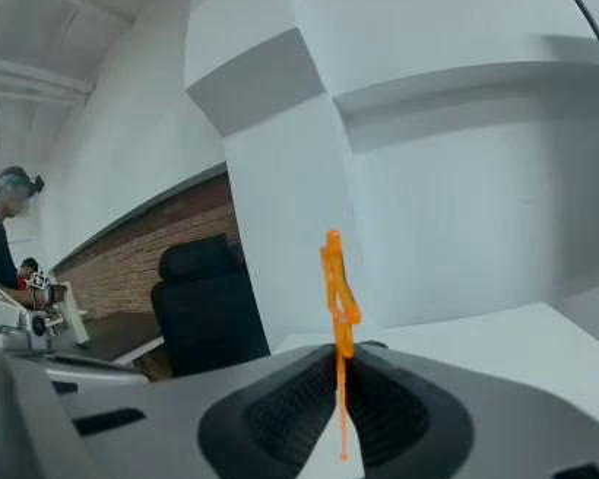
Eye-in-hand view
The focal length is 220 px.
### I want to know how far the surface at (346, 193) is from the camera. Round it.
~23 inches

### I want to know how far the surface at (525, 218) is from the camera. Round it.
~20 inches

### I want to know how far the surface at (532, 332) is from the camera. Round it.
~12 inches

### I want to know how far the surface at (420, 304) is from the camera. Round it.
~28 inches

